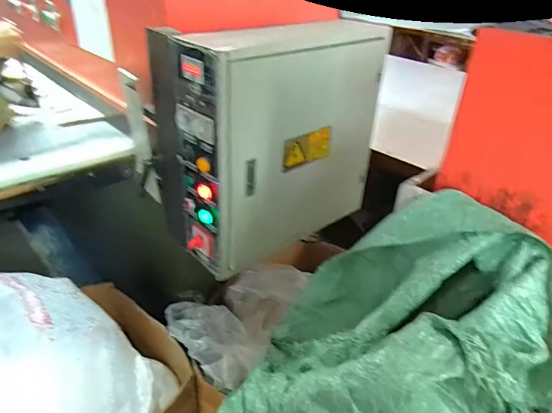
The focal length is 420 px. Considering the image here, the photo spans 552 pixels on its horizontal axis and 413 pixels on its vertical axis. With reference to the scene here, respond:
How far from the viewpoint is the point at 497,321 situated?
1.451 ft

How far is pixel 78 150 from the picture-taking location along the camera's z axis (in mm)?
1217

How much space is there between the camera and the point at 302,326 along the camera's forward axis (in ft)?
2.89

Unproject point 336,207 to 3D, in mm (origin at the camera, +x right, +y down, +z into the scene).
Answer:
(163, 3, 1123)

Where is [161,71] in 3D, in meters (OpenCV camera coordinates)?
(-0.235, -0.275, 0.856)

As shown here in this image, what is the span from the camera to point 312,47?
85.7 cm

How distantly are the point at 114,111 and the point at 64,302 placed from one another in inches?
24.81

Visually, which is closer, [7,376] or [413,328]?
[413,328]

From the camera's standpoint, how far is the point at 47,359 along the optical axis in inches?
32.38

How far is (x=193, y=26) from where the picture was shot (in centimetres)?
88.9

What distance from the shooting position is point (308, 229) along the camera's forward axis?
110.2cm

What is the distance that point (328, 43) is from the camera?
0.88m

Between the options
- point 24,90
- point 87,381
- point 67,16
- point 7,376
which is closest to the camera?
point 7,376

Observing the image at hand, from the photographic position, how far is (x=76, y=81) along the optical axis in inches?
52.31

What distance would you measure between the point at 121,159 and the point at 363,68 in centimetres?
69.1

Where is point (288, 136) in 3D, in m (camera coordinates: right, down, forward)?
(0.026, -0.148, 0.890)

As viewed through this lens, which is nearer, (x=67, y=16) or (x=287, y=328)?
(x=287, y=328)

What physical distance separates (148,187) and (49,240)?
5.198ft

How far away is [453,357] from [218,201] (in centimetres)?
55.1

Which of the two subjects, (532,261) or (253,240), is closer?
(532,261)

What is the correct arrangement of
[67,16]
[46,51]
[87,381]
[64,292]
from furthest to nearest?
1. [46,51]
2. [67,16]
3. [64,292]
4. [87,381]

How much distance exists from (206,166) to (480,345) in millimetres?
571

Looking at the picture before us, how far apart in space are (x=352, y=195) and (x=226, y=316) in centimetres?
47.8
